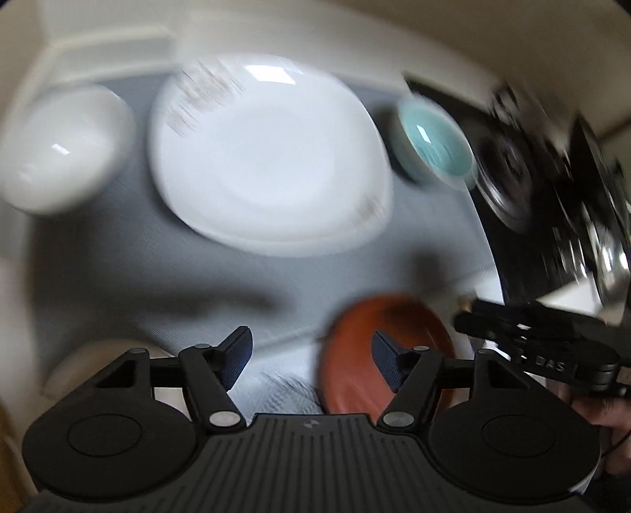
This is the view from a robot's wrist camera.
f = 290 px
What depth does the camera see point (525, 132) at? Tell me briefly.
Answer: Point (525, 132) sits about 55.9 cm away.
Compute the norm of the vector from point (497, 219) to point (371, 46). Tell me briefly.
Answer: Around 35.3 cm, point to point.
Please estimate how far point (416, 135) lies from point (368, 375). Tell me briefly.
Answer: I get 29.3 cm.
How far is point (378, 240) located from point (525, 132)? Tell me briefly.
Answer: I'd say 63.7 cm.
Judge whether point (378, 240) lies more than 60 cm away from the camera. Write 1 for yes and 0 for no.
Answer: 0
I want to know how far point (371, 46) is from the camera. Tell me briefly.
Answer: About 40.0 cm from the camera.
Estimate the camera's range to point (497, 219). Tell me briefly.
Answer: It's about 38.3 cm away.
